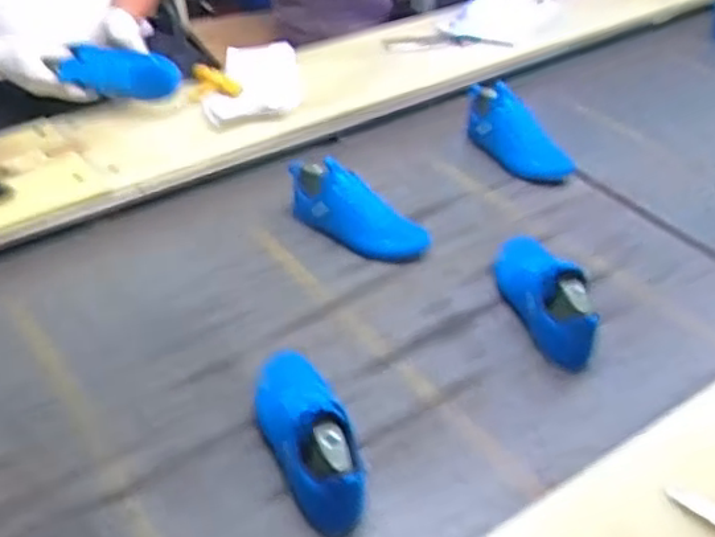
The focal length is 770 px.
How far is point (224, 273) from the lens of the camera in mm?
1119

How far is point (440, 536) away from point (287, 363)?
26.6cm

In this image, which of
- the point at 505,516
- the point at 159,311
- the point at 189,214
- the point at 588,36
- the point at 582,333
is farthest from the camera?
the point at 588,36

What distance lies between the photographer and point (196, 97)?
1448 millimetres

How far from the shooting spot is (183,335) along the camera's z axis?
1.04 metres

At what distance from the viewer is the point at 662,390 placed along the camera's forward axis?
0.92m

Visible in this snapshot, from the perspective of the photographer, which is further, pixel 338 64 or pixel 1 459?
pixel 338 64

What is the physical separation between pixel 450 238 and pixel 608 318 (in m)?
0.25

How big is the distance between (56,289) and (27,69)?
444 mm

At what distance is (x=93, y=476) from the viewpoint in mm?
819

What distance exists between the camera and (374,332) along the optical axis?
3.243 feet

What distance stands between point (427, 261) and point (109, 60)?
65.7cm

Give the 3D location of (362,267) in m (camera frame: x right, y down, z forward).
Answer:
(0.007, -0.001, 1.104)

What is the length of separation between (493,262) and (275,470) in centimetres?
48.5

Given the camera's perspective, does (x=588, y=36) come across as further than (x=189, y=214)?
Yes

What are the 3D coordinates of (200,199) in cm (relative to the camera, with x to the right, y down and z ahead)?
(-25.2, -11.1, 123.6)

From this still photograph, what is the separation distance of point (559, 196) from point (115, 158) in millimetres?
753

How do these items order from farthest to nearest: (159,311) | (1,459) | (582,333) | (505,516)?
1. (159,311)
2. (582,333)
3. (1,459)
4. (505,516)

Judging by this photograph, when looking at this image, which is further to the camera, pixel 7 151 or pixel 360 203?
pixel 7 151

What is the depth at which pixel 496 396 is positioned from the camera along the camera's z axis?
921 millimetres

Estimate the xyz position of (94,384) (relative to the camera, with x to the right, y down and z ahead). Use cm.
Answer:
(-33.9, 14.9, 98.2)

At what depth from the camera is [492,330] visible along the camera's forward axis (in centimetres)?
103.4

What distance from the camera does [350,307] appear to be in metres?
1.04
